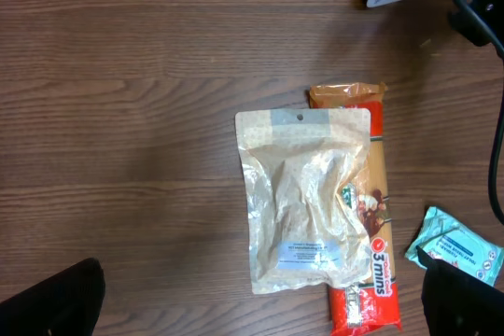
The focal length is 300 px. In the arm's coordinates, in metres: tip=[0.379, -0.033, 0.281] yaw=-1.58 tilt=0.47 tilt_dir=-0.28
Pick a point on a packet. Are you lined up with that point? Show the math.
Packet: at (449, 242)
Spot straight below the gripper: (227, 193)
Error right in the picture: about 0.291 m
Error up in the picture: about -0.063 m
Picture right, in the arm's axes = (cos(yaw), sin(yaw)) = (cos(-1.58), sin(-1.58)) = (-0.009, -1.000)
Picture up, in the arm's axes = (-sin(yaw), cos(yaw)) = (1.000, -0.009)
Move = error right * picture right + error up * picture up = 0.291 * (-0.009, -1.000) + (-0.063) * (1.000, -0.009) = (-0.066, -0.290) m
Target = tip + move = (0.379, -0.033) + (-0.066, -0.290) = (0.313, -0.323) m
Distance to move = sqrt((-0.066)^2 + (-0.290)^2) = 0.297 m
Lined up (within 0.02 m)? 0.297 >= 0.02, so no
